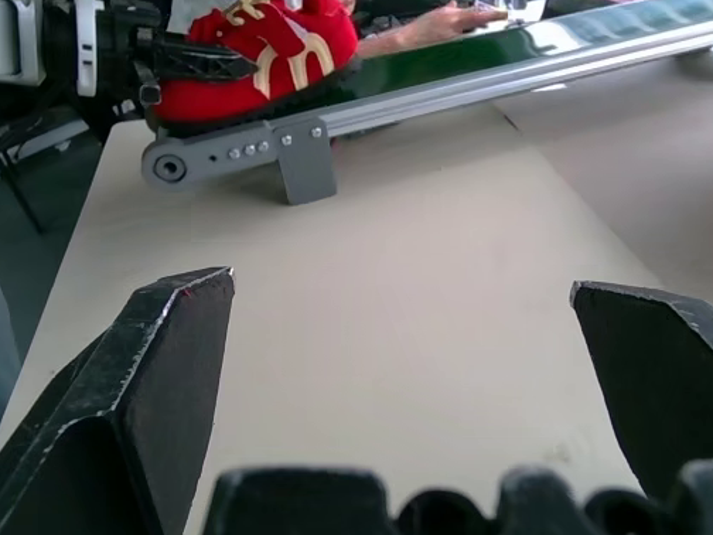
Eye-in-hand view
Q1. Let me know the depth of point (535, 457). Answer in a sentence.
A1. Looking through the camera, point (535, 457) is about 9.4 in away.

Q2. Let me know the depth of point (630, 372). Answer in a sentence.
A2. Looking through the camera, point (630, 372) is about 3.4 in away.

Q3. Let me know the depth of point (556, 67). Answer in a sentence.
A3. Looking through the camera, point (556, 67) is about 16.7 in away.

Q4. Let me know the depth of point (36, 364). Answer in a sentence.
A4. Looking through the camera, point (36, 364) is about 12.9 in away.

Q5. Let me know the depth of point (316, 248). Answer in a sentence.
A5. Looking through the camera, point (316, 248) is about 15.1 in away.

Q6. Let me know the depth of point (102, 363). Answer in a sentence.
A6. Looking through the camera, point (102, 363) is about 2.6 in away.

